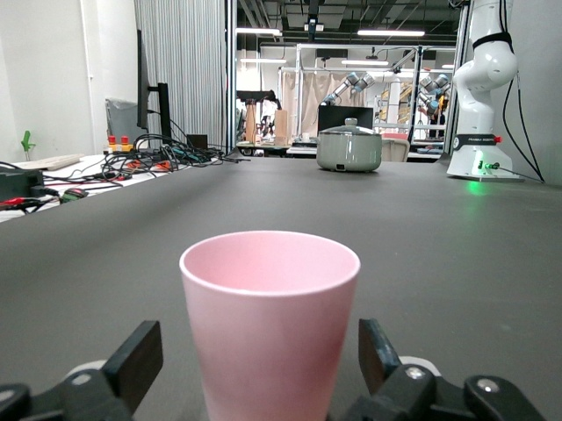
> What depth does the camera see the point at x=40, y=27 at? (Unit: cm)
Approximately 239.0 cm.
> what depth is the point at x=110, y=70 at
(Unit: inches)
Approximately 99.5 in.
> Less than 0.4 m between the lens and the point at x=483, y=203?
No.
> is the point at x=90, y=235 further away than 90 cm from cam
No.
